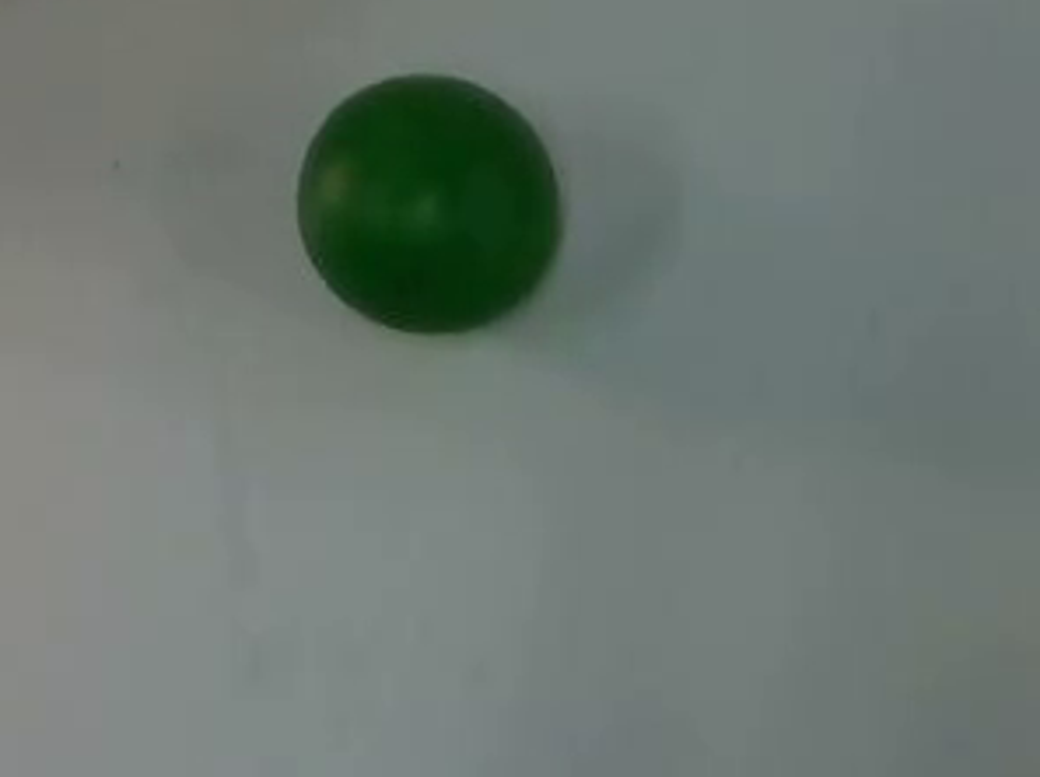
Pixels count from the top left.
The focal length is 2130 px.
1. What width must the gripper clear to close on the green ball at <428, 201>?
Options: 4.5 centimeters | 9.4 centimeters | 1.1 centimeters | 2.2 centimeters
4.5 centimeters
